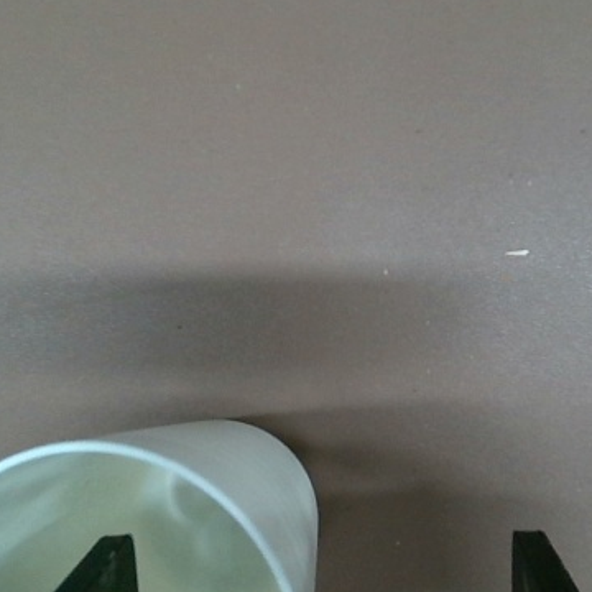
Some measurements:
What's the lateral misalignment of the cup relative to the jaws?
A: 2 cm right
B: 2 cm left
B
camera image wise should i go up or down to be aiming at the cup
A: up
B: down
B
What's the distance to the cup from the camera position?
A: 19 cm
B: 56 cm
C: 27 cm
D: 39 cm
A
